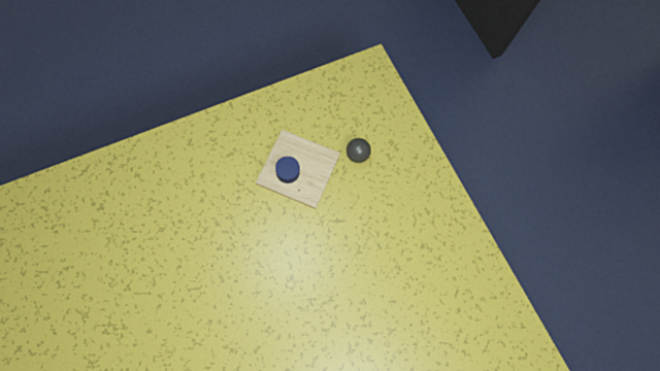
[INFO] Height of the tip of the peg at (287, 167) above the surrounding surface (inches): 1.2 in
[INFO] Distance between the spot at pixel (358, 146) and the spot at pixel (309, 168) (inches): 4.6 in
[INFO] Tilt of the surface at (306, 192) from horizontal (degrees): 1°
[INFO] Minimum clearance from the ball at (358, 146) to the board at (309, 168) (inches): 0.6 in
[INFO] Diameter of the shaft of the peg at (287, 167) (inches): 2.1 in
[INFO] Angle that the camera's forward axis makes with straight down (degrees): 19°
